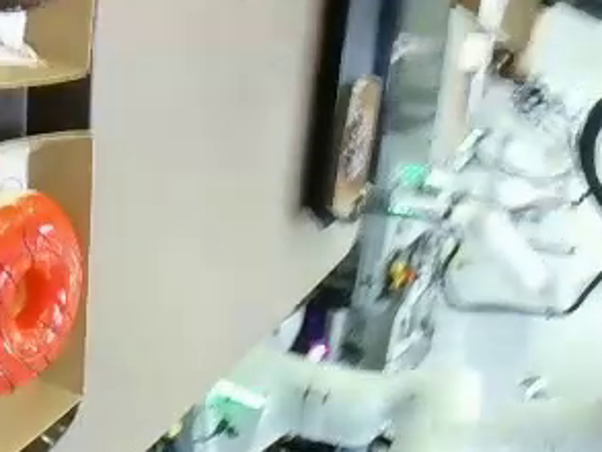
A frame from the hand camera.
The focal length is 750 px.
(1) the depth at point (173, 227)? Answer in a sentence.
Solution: Seen from the camera, point (173, 227) lies at a depth of 52.9 cm.
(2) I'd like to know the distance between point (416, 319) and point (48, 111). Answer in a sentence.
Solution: The vector from point (416, 319) to point (48, 111) has a length of 252.2 cm.
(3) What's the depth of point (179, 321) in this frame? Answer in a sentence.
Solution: Relative to the camera, point (179, 321) sits at a depth of 57.1 cm.
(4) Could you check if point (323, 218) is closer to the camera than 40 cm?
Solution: no
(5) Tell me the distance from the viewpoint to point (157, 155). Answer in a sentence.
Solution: Along the camera's viewing axis, point (157, 155) is 48.6 cm out.
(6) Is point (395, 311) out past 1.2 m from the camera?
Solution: yes
